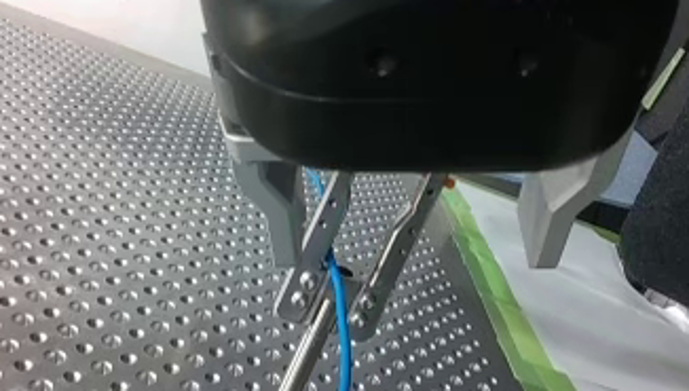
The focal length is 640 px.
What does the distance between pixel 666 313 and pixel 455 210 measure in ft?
0.999

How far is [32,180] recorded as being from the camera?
42.1 centimetres

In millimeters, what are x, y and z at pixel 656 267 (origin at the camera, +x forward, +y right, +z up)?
(797, 394, -91)

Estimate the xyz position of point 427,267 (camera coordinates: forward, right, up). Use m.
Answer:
(0.534, 0.070, -0.060)

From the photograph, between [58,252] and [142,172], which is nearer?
[58,252]

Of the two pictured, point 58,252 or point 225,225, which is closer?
point 58,252

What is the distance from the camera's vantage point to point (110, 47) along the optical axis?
0.745 m

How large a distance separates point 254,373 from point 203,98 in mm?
445

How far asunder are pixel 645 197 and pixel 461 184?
0.782 ft

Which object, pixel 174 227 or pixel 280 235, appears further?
pixel 174 227

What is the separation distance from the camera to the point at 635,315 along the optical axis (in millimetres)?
669

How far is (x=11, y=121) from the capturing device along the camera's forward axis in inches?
19.02

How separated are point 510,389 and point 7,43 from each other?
21.55 inches

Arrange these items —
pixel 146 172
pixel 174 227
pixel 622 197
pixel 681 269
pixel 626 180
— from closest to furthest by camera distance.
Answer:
pixel 174 227 < pixel 146 172 < pixel 681 269 < pixel 622 197 < pixel 626 180

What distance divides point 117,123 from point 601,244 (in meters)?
0.638

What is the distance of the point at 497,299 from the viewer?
1.748 feet

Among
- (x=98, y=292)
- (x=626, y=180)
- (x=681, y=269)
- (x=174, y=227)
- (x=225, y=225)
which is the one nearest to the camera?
(x=98, y=292)

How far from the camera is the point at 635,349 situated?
572mm

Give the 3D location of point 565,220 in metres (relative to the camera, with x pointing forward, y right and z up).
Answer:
(0.162, 0.056, -0.006)

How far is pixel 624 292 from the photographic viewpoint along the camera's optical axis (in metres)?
0.747

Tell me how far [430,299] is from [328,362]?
0.468 feet

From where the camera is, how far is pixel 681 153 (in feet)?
2.620

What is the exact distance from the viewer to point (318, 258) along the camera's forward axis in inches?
7.43
